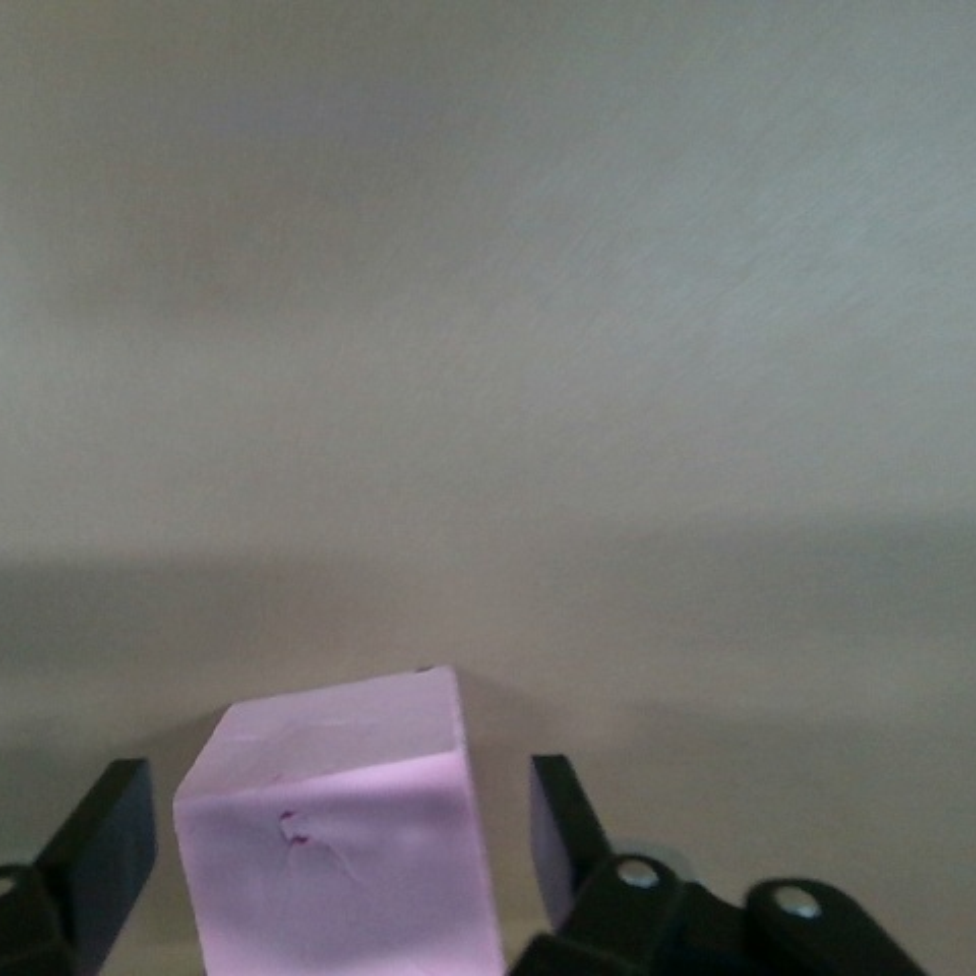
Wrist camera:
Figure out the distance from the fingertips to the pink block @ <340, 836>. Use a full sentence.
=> The gap from the gripper tips to the pink block @ <340, 836> is around 0.5 inches.
